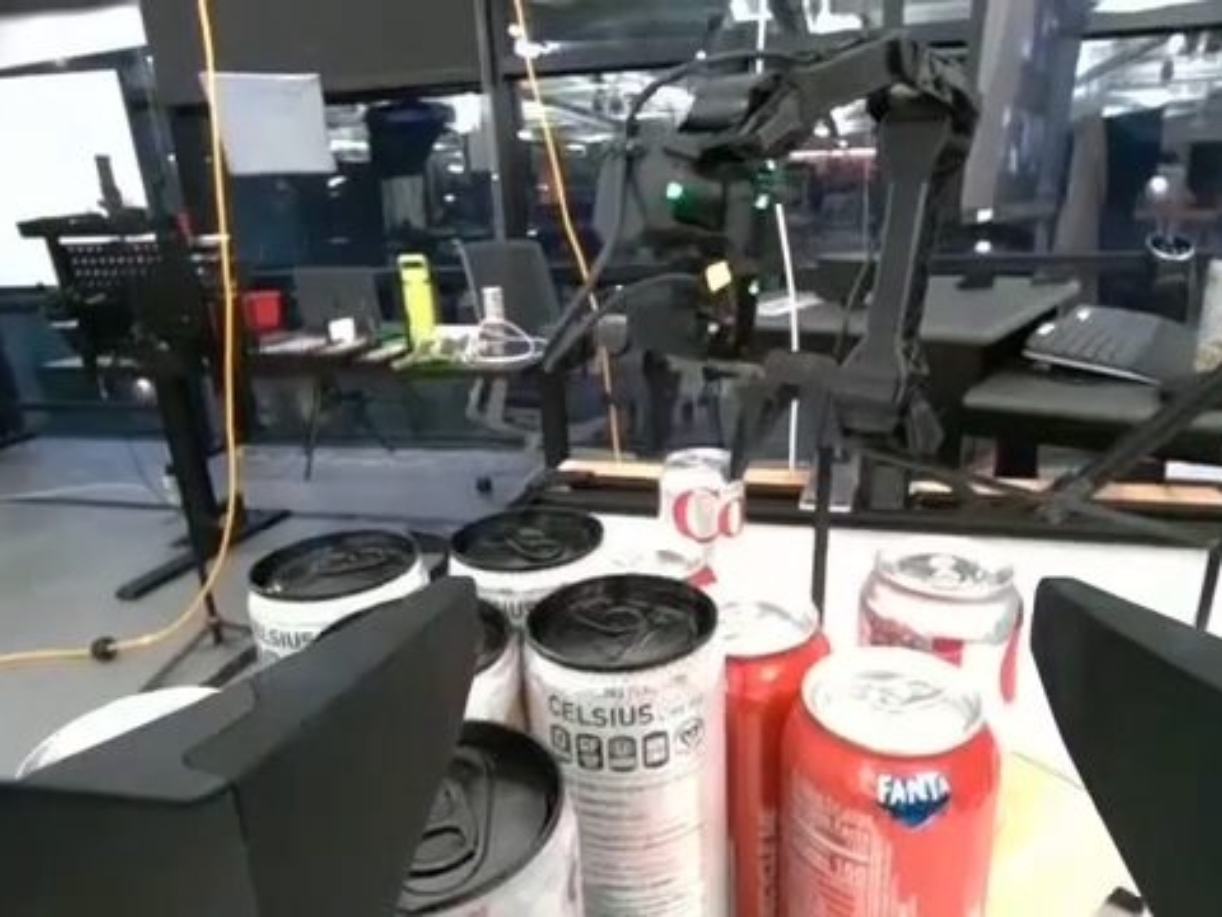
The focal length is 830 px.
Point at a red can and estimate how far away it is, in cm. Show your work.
Position in the image: (889, 742)
Endpoints: (787, 781), (999, 781)
Span in pixels = 999 - 787 = 212 px
Actual span ~ 6.0 cm
Depth = focal length * actual span / span in pixels = 830 * 6.0 / 212 = 23.5 cm
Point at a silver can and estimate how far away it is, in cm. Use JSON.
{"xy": [625, 650], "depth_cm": 22.0}
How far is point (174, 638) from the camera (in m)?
2.342
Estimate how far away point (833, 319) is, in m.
1.172
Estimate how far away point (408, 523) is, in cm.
300.9
